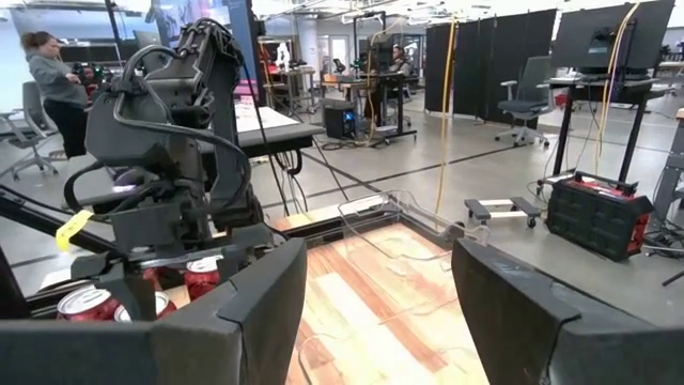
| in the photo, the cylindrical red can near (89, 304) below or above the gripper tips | Below |
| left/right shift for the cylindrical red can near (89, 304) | Left by 310 mm |
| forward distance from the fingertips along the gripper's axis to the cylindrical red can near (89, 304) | 232 mm |
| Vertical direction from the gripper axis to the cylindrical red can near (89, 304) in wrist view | Down |
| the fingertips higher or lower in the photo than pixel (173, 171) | Lower |
